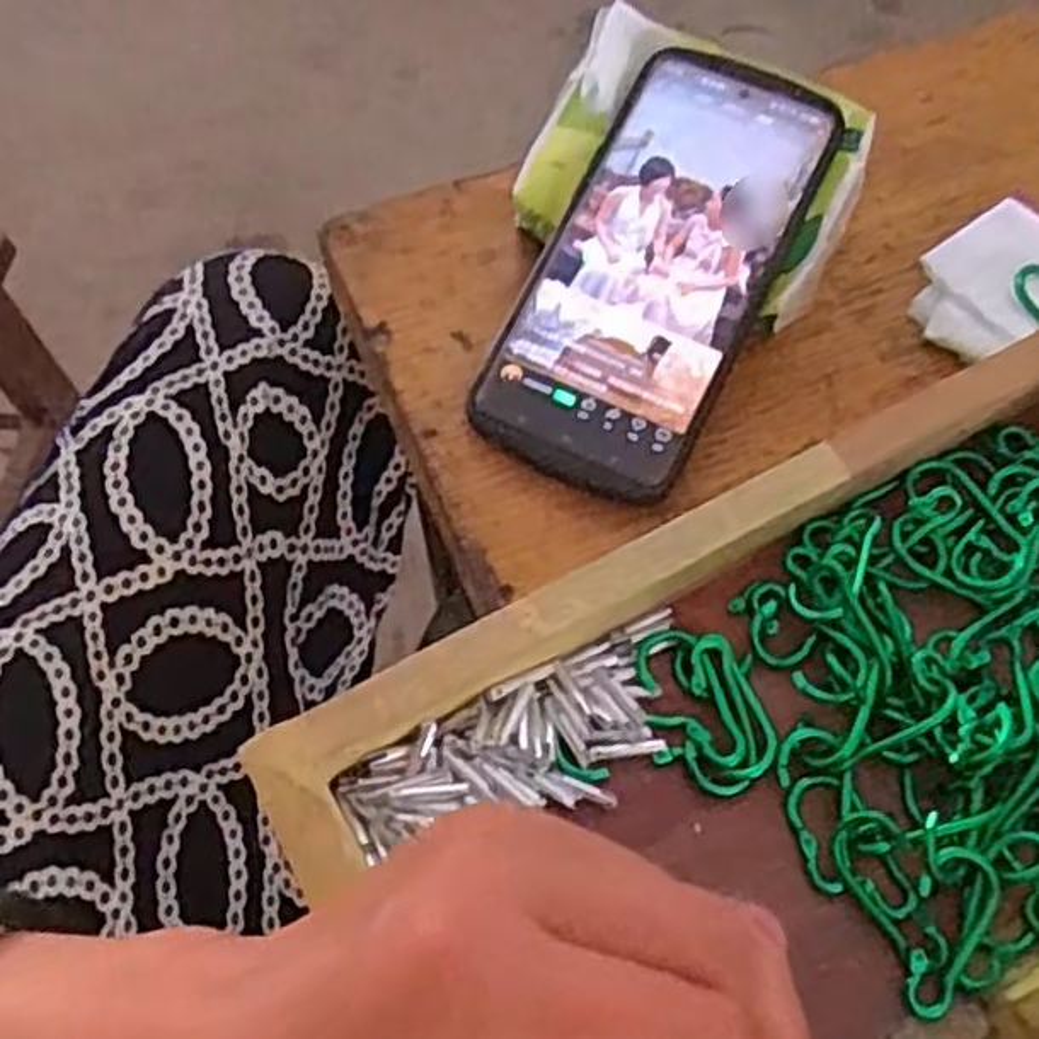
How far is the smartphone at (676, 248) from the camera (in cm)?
39.3
